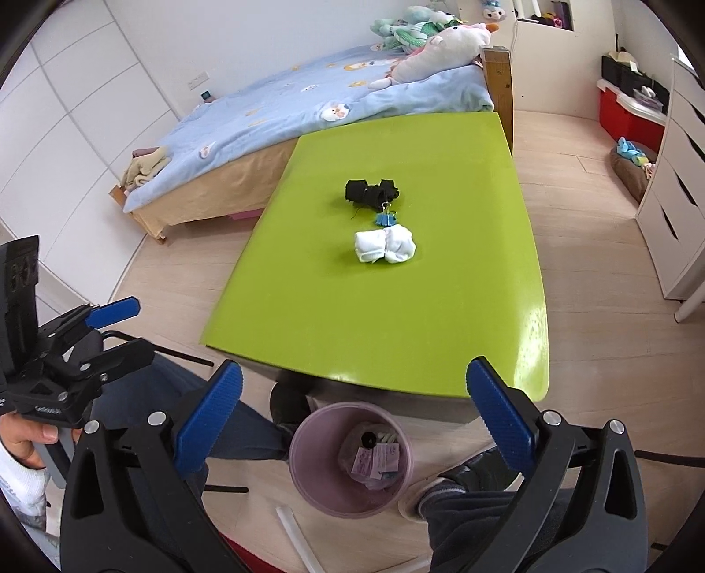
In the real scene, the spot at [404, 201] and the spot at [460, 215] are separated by 8.8 cm, point to point.
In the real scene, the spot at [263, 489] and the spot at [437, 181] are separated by 81.9 cm, point to point.
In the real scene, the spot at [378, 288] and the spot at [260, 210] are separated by 100.8 cm, point to point.
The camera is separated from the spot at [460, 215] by 34.0 cm.
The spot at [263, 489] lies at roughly 55.0 cm from the camera.
